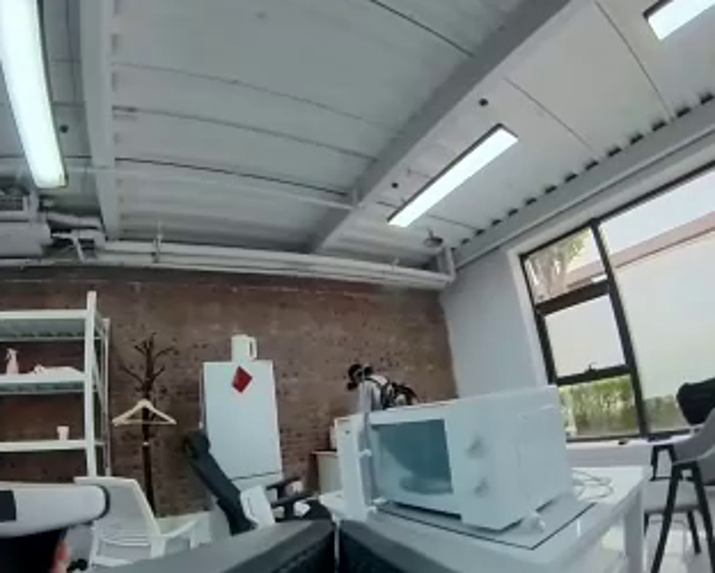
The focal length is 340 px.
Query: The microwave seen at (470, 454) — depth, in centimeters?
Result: 56.5 cm.
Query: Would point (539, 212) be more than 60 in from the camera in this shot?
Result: Yes.
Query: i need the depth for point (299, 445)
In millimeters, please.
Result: 2854 mm.
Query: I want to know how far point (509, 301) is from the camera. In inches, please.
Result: 143.3 in.
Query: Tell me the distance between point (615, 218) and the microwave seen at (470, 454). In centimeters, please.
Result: 349.4 cm.
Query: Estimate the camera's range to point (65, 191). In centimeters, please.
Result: 217.1 cm.
